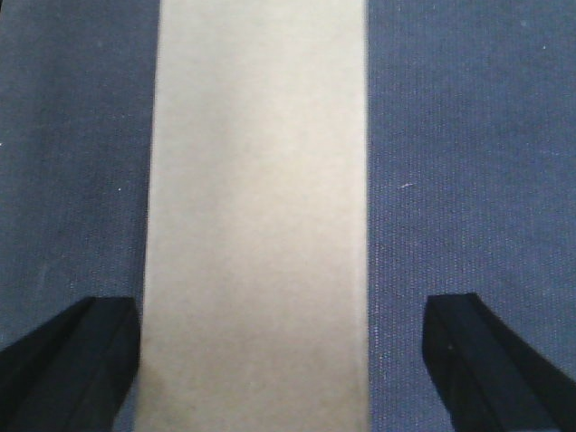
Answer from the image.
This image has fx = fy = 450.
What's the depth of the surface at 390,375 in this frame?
255 mm
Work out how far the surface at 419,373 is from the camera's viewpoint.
256 mm
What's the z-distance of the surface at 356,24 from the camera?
116 mm
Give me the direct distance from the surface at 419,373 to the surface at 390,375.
16 mm
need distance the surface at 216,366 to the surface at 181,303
16 mm
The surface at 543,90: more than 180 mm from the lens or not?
yep
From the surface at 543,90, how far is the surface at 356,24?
221 mm
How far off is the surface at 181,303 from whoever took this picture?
102 mm
